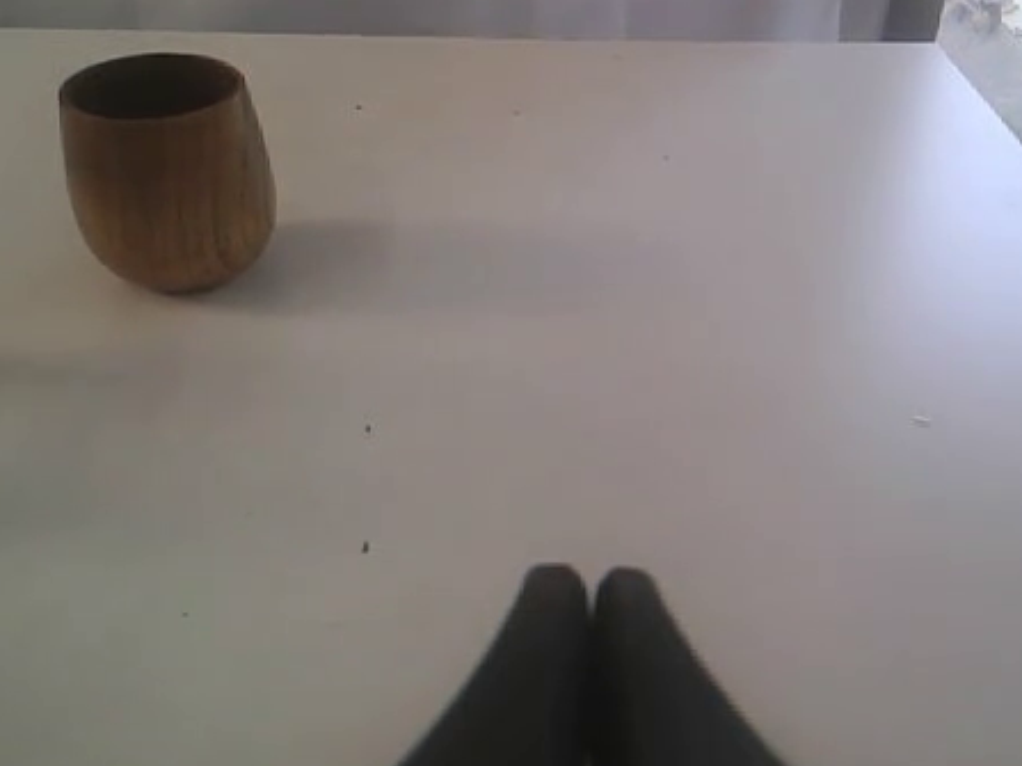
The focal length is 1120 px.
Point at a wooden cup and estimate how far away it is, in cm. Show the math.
Position in the image: (170, 170)
Edges: (145, 55), (192, 290)
Apparent span = √((192 − 145)² + (290 − 55)²) = 240 px
Actual span ≈ 9.7 cm
Distance from the camera = focal length × actual span ÷ apparent span = 1120 × 9.7 ÷ 240 = 45.3 cm
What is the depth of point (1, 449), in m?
0.38
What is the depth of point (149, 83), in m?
0.46
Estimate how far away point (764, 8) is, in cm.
75.6
